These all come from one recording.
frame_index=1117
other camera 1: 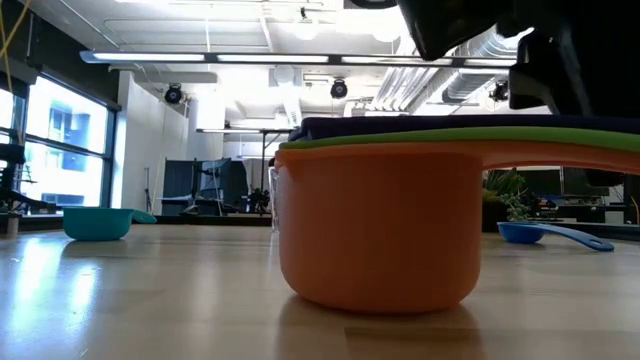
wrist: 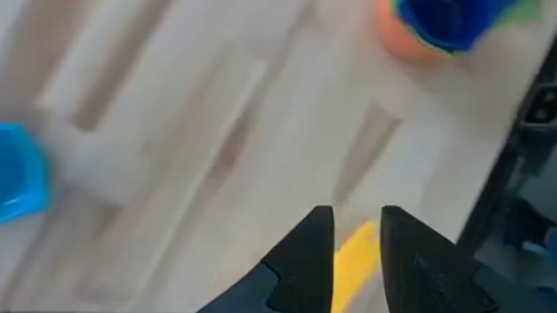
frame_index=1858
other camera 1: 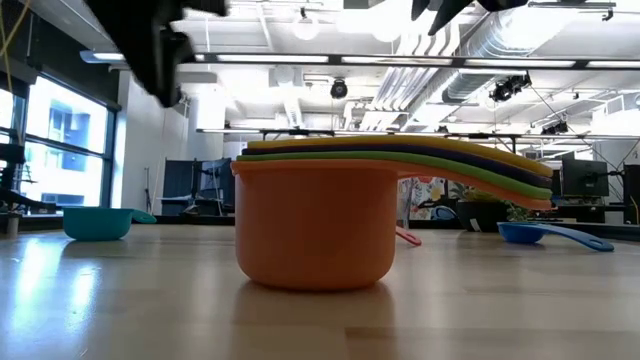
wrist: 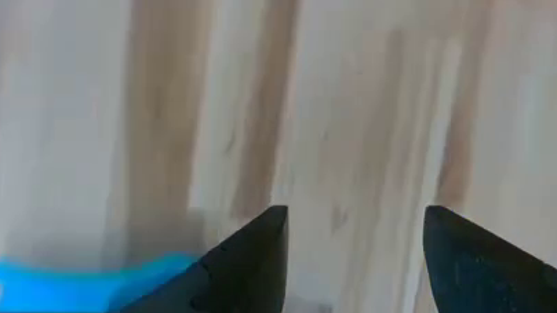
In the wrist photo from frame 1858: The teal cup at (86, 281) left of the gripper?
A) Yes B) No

A

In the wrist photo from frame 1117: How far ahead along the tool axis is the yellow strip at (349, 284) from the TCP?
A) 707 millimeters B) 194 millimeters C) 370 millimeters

B

